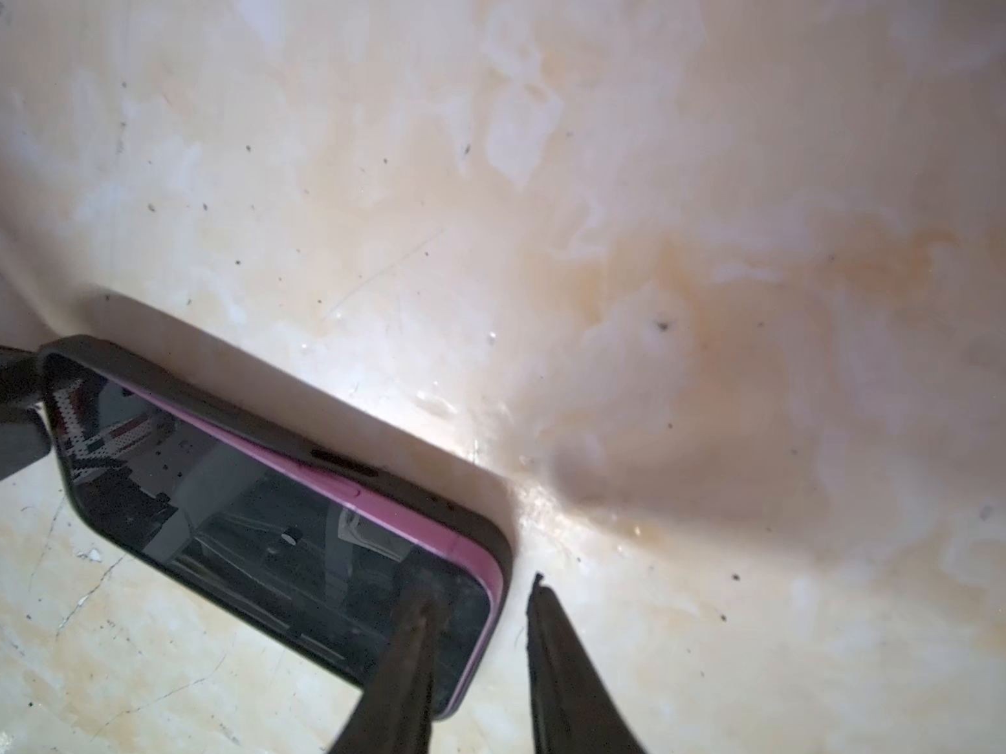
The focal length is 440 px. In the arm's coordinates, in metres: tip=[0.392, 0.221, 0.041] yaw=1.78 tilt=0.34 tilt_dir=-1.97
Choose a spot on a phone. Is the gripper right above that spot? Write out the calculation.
Phone: at (297, 535)
Going straight down, the gripper lands at: (492, 576)
Offset right in the picture ≈ -0.061 m
Offset up in the picture ≈ -0.002 m
Picture right, in the arm's axes = (cos(yaw), sin(yaw)) = (cos(1.78), sin(1.78)) = (-0.208, 0.978)
Picture up, in the arm's axes = (-sin(yaw), cos(yaw)) = (-0.978, -0.208)
Move = offset right × picture right + offset up × picture up = -0.061 × (-0.208, 0.978) + (-0.002) × (-0.978, -0.208) = (0.015, -0.059) m
Target = tip + move = (0.392, 0.221) + (0.015, -0.059) = (0.407, 0.162) m
Distance to move = √(0.015² + (-0.059)²) = 0.061 m
Lined up (within 0.02 m)? 0.061 ≥ 0.02, so no
